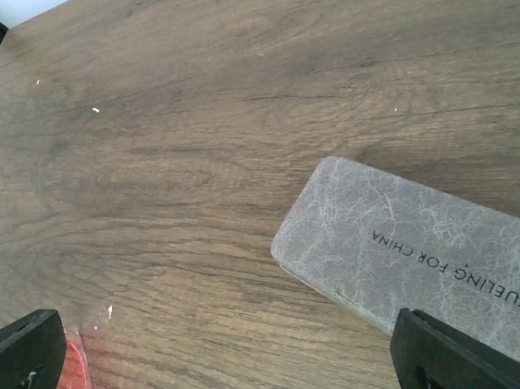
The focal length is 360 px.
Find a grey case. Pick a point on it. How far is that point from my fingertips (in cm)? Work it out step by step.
Where the fingertips would meet: pixel (228, 332), depth ≈ 9.5 cm
Grey case: pixel (383, 243), depth ≈ 16.3 cm
Forward = object depth - fingertip depth = 16.3 - 9.5 = 6.8 cm
Right of the fingertips ≈ 7.2 cm
Down from the fingertips ≈ -1.6 cm
Straight-line distance = sqrt(forward^2 + right^2 + down^2) = sqrt(6.8^2 + 7.2^2 + (-1.6)^2) = 10.0 cm
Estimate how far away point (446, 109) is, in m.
0.205
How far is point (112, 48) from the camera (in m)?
0.441
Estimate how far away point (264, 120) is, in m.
0.272
